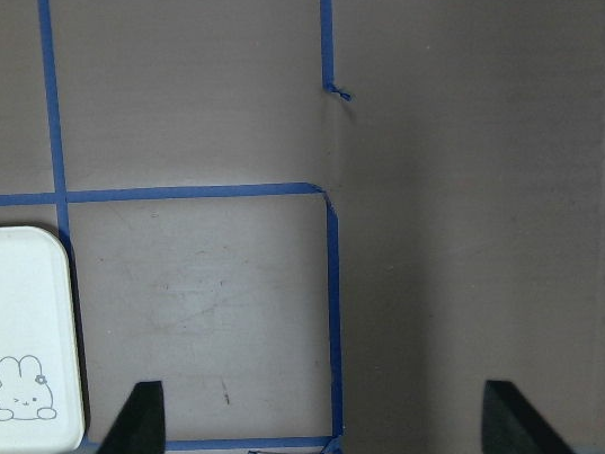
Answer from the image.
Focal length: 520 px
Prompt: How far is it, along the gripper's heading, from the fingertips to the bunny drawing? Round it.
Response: 31 cm more.

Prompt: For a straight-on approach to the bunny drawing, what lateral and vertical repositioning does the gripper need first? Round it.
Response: Roughly 26 cm left and 15 cm down.

